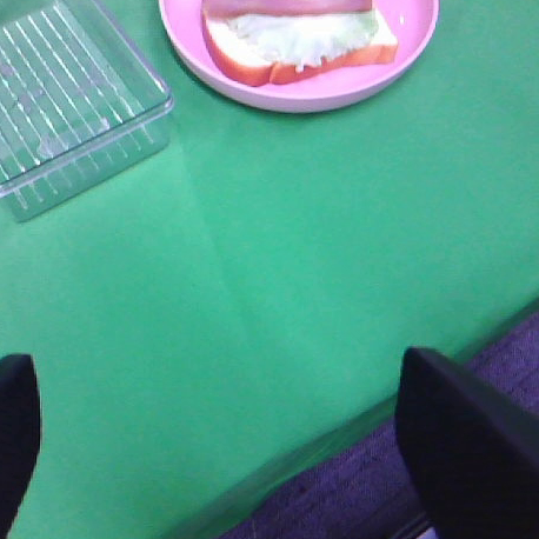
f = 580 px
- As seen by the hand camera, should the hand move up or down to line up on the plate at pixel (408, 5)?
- Up
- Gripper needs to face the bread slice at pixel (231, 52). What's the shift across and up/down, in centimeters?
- 1.6 cm right and 4.9 cm up
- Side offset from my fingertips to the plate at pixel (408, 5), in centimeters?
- 15.4 cm right
